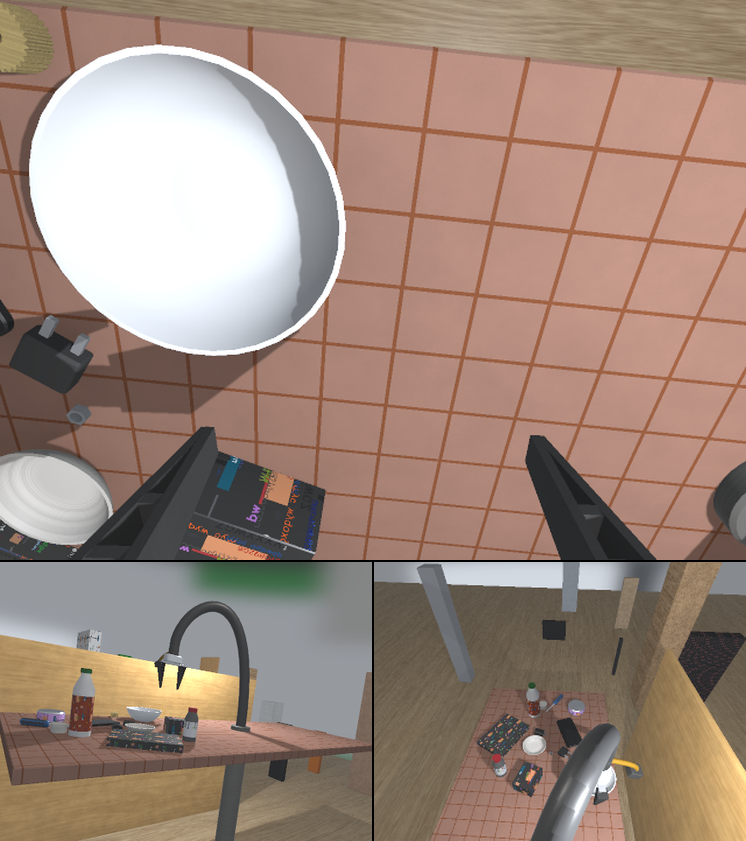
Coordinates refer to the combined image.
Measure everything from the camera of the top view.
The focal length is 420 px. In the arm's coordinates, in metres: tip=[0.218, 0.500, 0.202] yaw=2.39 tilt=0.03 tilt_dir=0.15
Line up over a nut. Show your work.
Nut: pixel (78, 415)
Where the gripper would land: (379, 260)
Gap right in the image ~ -0.226 m
Gap up in the image ~ -0.132 m
Image right, in the arm's axes = (cos(yaw), sin(yaw)) = (cos(2.39), sin(2.39)) = (-0.731, 0.683)
Image up, in the arm's axes = (-sin(yaw), cos(yaw)) = (-0.683, -0.731)
Move = gap right * image right + gap up * image up = -0.226 * (-0.731, 0.683) + (-0.132) * (-0.683, -0.731) = (0.255, -0.058) m
Target = tip + move = (0.218, 0.500) + (0.255, -0.058) = (0.473, 0.442) m
Length of the move = sqrt(0.255**2 + (-0.058)**2) = 0.262 m
Lined up before the move (within 0.02 m)? 0.262 >= 0.02, so no
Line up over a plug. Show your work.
Plug: pixel (51, 356)
Where the gripper would land: (379, 260)
Gap right in the image ~ -0.215 m
Gap up in the image ~ -0.068 m
Image right, in the arm's axes = (cos(yaw), sin(yaw)) = (cos(2.39), sin(2.39)) = (-0.731, 0.683)
Image up, in the arm's axes = (-sin(yaw), cos(yaw)) = (-0.683, -0.731)
Move = gap right * image right + gap up * image up = -0.215 * (-0.731, 0.683) + (-0.068) * (-0.683, -0.731) = (0.204, -0.097) m
Target = tip + move = (0.218, 0.500) + (0.204, -0.097) = (0.422, 0.403) m
Length of the move = sqrt(0.204**2 + (-0.097)**2) = 0.226 m
Lined up before the move (within 0.02 m)? 0.226 >= 0.02, so no
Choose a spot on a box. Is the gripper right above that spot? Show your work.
Box: pixel (253, 515)
Where the gripper would land: (379, 260)
Gap right in the image ~ -0.085 m
Gap up in the image ~ -0.179 m
Image right, in the arm's axes = (cos(yaw), sin(yaw)) = (cos(2.39), sin(2.39)) = (-0.731, 0.683)
Image up, in the arm's axes = (-sin(yaw), cos(yaw)) = (-0.683, -0.731)
Move = gap right * image right + gap up * image up = -0.085 * (-0.731, 0.683) + (-0.179) * (-0.683, -0.731) = (0.184, 0.073) m
Target = tip + move = (0.218, 0.500) + (0.184, 0.073) = (0.402, 0.573) m
Length of the move = sqrt(0.184**2 + 0.073**2) = 0.198 m
Lined up (within 0.02 m)? 0.198 >= 0.02, so no
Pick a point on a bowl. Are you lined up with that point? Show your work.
Bowl: pixel (186, 200)
Where the gripper would land: (379, 260)
Gap right in the image ~ -0.114 m
Gap up in the image ~ 0.036 m
Image right, in the arm's axes = (cos(yaw), sin(yaw)) = (cos(2.39), sin(2.39)) = (-0.731, 0.683)
Image up, in the arm's axes = (-sin(yaw), cos(yaw)) = (-0.683, -0.731)
Move = gap right * image right + gap up * image up = -0.114 * (-0.731, 0.683) + 0.036 * (-0.683, -0.731) = (0.059, -0.104) m
Target = tip + move = (0.218, 0.500) + (0.059, -0.104) = (0.277, 0.396) m
Length of the move = sqrt(0.059**2 + (-0.104)**2) = 0.120 m
Lined up (within 0.02 m)? 0.120 >= 0.02, so no
